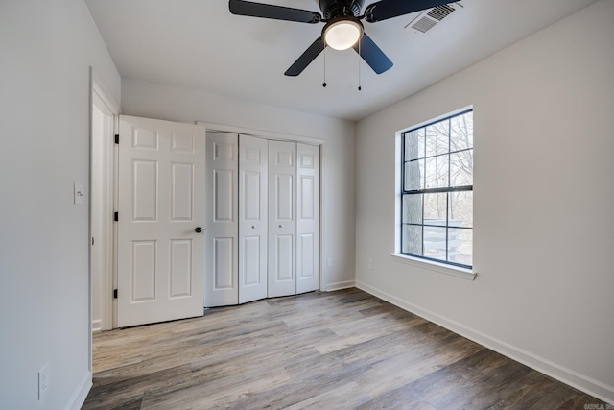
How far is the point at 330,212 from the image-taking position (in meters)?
3.62

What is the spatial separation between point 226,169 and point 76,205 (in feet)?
5.25

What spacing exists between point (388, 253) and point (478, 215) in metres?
1.21

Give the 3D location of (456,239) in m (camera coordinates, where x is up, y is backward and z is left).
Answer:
(-0.35, -2.49, -1.51)

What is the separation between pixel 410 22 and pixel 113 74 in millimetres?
2557

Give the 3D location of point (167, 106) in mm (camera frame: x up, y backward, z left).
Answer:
(1079, -2691, 1524)

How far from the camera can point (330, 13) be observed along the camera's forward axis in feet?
4.70

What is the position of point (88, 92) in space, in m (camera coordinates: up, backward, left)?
(0.75, -1.65, 1.46)

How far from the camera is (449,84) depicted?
2428mm

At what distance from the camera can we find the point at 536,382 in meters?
1.69

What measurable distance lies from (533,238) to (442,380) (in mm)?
1245

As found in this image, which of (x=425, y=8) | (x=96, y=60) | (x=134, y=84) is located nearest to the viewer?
(x=425, y=8)

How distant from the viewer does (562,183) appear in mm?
1716

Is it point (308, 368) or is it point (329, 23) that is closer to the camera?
point (329, 23)

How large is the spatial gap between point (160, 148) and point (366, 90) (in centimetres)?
229

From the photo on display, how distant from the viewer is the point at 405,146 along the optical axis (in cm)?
309

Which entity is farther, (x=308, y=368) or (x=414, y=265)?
(x=414, y=265)

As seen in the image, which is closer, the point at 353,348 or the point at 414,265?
the point at 353,348

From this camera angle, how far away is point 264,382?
5.55 feet

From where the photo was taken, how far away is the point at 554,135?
1.76 metres

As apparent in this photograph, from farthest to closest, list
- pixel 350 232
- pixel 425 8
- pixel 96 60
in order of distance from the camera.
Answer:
pixel 350 232
pixel 96 60
pixel 425 8

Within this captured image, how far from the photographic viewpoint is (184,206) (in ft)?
8.63

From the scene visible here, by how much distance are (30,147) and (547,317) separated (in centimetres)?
320
